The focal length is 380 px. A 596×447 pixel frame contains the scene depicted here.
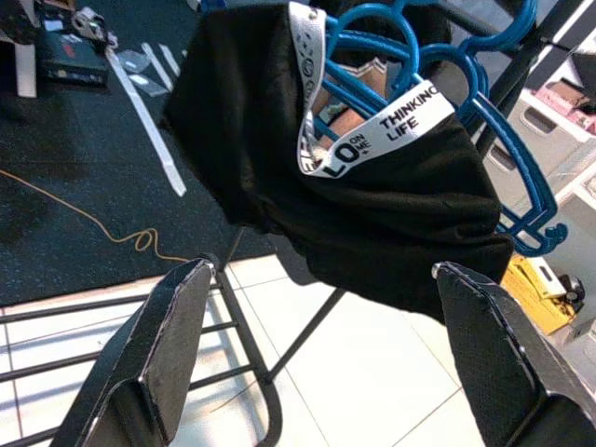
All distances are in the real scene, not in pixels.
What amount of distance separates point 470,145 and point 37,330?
2.843 feet

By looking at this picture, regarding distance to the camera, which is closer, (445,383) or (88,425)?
(88,425)

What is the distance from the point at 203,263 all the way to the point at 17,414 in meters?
0.802

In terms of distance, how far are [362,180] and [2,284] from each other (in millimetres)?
862

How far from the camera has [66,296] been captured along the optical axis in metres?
0.874

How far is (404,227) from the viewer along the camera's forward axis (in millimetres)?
337

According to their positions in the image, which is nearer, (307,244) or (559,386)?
(559,386)

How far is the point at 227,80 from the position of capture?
38.7cm

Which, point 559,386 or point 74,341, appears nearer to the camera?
point 559,386

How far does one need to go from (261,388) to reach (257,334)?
23.4 centimetres

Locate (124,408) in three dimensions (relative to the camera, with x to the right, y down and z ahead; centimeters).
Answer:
(-3.2, 3.3, 6.8)

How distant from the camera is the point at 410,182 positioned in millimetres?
325

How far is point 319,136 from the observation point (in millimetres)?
387

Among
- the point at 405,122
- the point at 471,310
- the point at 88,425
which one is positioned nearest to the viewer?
the point at 88,425

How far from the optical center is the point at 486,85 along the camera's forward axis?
1.232 ft

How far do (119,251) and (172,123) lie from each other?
694 millimetres

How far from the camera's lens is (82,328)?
813mm

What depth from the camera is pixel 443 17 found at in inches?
16.44

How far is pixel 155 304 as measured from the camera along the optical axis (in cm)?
8.2

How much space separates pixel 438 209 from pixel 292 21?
216 mm

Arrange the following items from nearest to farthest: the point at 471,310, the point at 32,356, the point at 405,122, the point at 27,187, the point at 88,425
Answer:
the point at 88,425
the point at 471,310
the point at 405,122
the point at 32,356
the point at 27,187

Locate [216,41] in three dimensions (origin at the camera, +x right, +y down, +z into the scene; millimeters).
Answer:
(-85, -183, 380)

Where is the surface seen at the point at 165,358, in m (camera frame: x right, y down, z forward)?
(-0.027, 0.027, 0.075)
